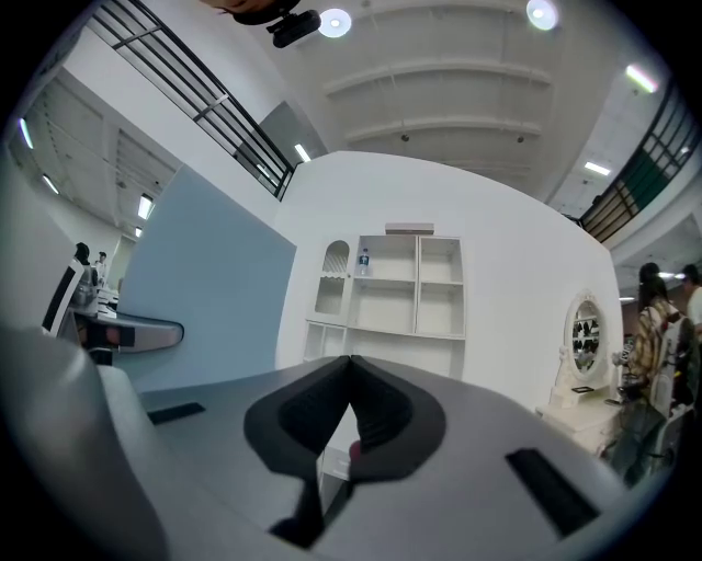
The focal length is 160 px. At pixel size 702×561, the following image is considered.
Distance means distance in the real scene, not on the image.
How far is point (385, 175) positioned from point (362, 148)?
3481 millimetres

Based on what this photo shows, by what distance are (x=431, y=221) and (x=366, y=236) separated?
1.972ft

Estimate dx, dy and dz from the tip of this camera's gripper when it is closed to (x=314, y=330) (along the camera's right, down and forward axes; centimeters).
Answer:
(-25.4, 31.4, 100.2)

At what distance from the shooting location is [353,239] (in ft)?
3.74

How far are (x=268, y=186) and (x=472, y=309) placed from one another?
298.3 cm

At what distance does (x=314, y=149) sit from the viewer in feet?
11.39

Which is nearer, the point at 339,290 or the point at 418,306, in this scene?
the point at 418,306

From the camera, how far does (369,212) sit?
150.9cm

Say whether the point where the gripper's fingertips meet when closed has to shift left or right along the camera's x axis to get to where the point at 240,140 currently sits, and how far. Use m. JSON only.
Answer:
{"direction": "left", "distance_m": 1.558}

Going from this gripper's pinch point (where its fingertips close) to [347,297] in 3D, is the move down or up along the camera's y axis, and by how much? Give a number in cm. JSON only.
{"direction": "down", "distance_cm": 6.9}

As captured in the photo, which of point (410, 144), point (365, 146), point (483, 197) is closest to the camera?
point (483, 197)

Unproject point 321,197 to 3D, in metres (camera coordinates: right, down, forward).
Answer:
(-0.355, -0.959, 1.845)

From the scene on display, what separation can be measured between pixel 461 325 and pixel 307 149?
5.07 m

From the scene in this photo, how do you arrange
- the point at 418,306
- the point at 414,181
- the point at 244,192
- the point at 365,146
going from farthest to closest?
1. the point at 365,146
2. the point at 244,192
3. the point at 414,181
4. the point at 418,306

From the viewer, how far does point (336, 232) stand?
156.2 centimetres

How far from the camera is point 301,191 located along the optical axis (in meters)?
2.08

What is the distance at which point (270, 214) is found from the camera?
6.955 ft

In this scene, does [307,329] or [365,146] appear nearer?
[307,329]

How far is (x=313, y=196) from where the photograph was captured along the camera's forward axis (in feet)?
6.31

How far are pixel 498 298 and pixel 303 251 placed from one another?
5.670 ft

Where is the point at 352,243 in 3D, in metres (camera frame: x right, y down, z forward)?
(0.006, -0.237, 1.131)

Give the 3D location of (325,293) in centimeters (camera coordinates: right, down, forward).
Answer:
(-17.7, 10.2, 109.4)

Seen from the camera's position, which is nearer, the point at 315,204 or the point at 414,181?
the point at 414,181

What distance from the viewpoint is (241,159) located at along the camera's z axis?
6.032 feet

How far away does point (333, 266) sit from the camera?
113.2 centimetres

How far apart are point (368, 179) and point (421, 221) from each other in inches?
33.44

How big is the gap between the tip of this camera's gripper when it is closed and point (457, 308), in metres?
1.05
